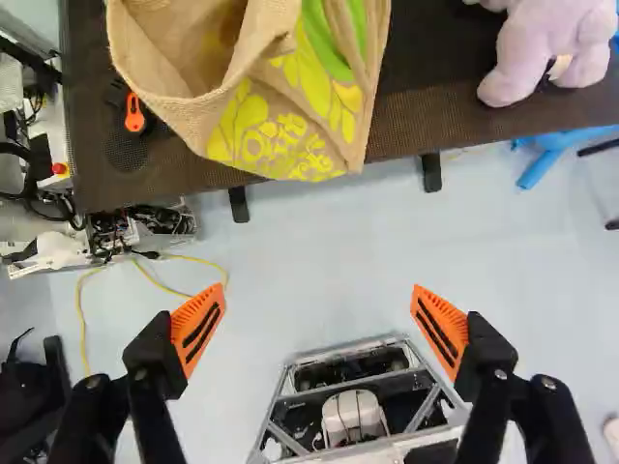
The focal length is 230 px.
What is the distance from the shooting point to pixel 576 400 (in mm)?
976

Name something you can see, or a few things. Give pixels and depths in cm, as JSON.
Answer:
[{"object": "dark brown bench", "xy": [426, 126], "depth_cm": 41.2}]

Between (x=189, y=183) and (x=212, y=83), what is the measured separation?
24.7 cm

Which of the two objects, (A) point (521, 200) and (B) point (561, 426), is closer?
(B) point (561, 426)

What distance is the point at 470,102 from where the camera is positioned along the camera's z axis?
40.5 cm

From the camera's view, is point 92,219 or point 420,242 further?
point 420,242

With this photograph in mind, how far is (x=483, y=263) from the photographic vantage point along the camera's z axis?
1.014 meters

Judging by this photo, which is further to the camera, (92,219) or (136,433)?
(92,219)

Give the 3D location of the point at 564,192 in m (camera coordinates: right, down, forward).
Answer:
(1.085, -0.215, 0.994)

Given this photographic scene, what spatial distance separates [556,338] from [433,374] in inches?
30.01

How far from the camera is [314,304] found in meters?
1.065

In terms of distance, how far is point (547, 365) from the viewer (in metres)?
0.987

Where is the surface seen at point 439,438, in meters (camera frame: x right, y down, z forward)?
(0.264, 0.430, 0.494)

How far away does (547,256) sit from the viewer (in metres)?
0.995

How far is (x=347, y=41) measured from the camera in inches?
12.25

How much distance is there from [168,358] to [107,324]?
147.7 cm

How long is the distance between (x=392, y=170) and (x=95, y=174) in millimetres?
986

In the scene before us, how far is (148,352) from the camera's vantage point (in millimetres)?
110
